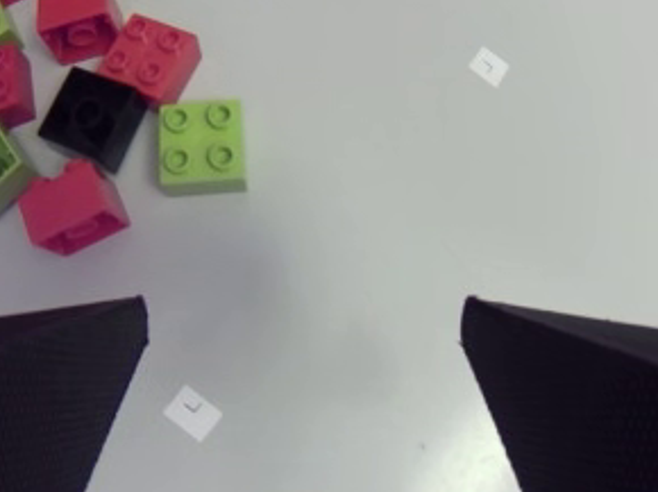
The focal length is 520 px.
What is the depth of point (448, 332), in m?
0.192
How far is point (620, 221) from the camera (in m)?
0.210
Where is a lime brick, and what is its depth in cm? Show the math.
Position in the image: (200, 143)
Endpoints: (201, 100), (201, 193)
Size in pixels = 193 - 100 = 93 px
Real size ≈ 3.5 cm
Distance = focal length · real size / size in pixels = 520 · 3.5 / 93 = 19.6 cm
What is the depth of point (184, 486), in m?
0.168
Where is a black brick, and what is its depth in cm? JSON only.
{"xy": [91, 119], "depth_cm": 18.8}
